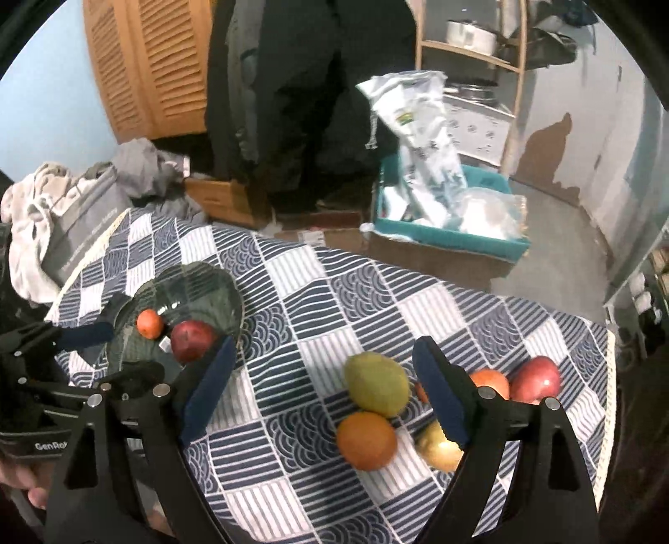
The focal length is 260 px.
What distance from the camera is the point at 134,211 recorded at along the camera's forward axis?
513mm

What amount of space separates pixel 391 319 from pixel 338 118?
1.532 ft

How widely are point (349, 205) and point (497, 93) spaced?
627mm

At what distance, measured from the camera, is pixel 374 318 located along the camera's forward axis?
13.01 inches

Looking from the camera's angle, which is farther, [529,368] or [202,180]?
[202,180]

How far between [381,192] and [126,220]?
61.6 cm

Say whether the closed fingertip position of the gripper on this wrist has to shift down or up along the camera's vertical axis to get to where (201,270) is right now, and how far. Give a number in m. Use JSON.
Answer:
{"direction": "up", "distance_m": 0.038}

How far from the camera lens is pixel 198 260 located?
0.412 metres

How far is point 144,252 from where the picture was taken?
0.448 meters

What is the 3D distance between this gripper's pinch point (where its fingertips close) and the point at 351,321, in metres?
0.203

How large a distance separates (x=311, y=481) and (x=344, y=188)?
0.850m

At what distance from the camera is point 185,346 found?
10.41 inches

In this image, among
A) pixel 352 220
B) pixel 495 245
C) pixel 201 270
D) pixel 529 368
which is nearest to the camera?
pixel 529 368

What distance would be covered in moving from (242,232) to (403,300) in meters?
0.288

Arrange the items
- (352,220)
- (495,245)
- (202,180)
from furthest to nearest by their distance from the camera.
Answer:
(202,180)
(352,220)
(495,245)

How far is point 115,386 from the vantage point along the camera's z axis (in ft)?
0.314

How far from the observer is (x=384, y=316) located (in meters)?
0.331

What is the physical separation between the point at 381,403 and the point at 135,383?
211 mm

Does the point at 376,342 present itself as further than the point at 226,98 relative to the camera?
No

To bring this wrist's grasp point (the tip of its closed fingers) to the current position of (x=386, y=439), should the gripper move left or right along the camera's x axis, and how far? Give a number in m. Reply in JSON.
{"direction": "right", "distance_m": 0.057}

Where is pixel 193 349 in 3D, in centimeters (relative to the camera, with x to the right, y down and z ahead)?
(-15.2, 9.2, 26.6)

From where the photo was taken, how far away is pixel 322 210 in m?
0.832

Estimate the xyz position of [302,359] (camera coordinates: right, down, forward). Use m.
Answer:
(-0.025, 0.103, 0.289)

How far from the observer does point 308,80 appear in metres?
0.411

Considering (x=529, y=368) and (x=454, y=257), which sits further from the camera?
(x=454, y=257)

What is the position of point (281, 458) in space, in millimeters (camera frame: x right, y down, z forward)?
(-45, 200, 219)

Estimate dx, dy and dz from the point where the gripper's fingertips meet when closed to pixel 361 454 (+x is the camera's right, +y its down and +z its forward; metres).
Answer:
(0.033, 0.129, 0.060)
